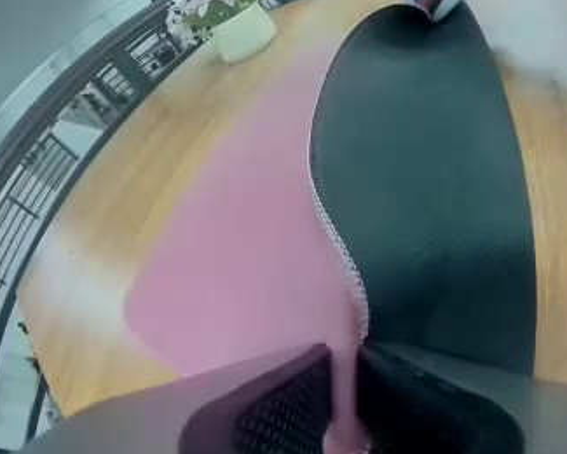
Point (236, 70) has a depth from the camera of 17.1 inches.
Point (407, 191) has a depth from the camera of 5.1 inches.
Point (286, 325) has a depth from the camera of 5.6 inches.
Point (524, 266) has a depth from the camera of 3.7 inches.
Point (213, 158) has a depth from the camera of 11.0 inches.
